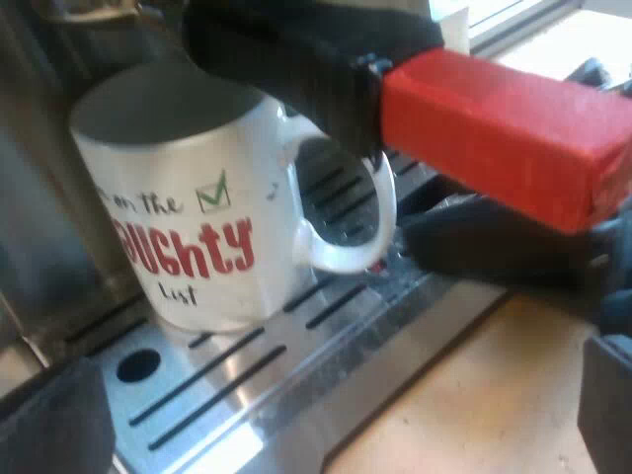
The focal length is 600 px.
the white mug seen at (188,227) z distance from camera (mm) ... 221
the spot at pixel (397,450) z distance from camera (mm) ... 268
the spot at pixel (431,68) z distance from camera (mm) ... 119
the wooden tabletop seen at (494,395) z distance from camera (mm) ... 283
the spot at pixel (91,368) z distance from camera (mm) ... 116
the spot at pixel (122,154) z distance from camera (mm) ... 204
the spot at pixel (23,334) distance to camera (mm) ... 274
